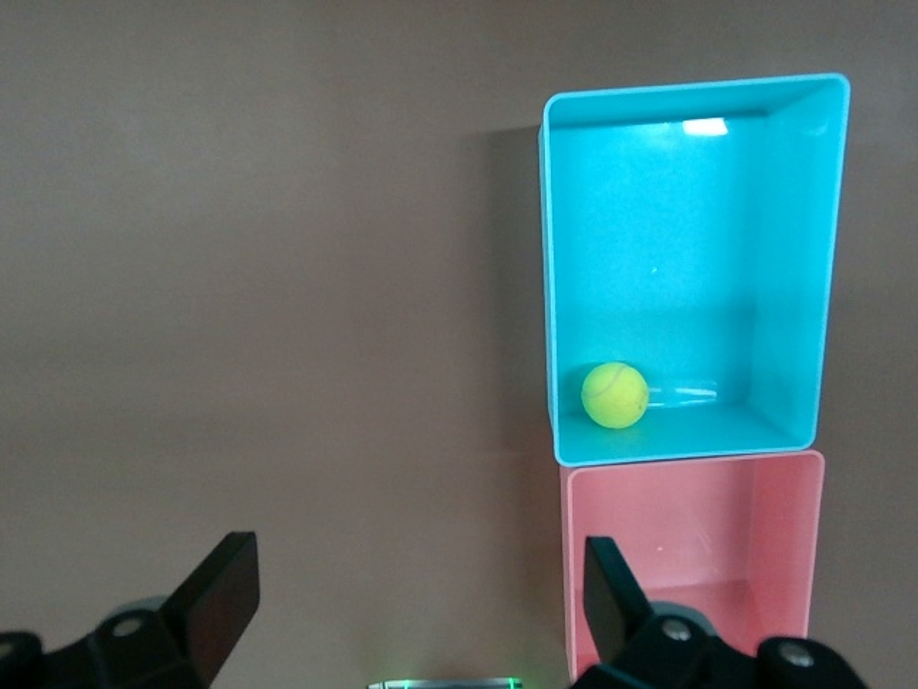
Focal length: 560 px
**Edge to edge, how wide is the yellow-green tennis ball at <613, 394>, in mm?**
about 65 mm

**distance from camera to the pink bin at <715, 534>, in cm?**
about 62.8 cm

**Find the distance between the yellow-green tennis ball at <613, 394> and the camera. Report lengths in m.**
about 0.553 m

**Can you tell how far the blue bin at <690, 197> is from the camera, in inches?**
about 21.4 in

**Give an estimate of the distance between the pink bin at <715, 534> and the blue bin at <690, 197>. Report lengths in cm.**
about 37.6 cm

